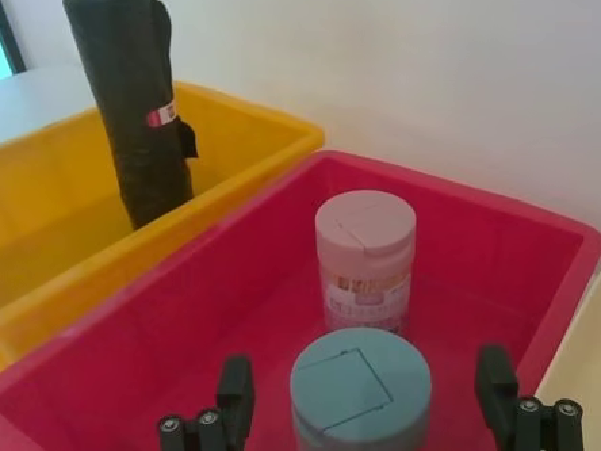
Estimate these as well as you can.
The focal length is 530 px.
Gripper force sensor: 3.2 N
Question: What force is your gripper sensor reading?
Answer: 3.2 N

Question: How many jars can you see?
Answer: You can see two jars.

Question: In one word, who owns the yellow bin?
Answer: Unknown

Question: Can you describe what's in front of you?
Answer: Your gripper is over a red bin holding a pink-lidded jar and a blue-lidded jar, with a yellow bin beside it that has a dark rolled-up object in it.

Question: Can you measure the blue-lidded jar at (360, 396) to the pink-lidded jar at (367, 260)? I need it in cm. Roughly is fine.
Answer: Approximately 8 centimeters.

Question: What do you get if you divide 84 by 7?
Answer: It's 12.

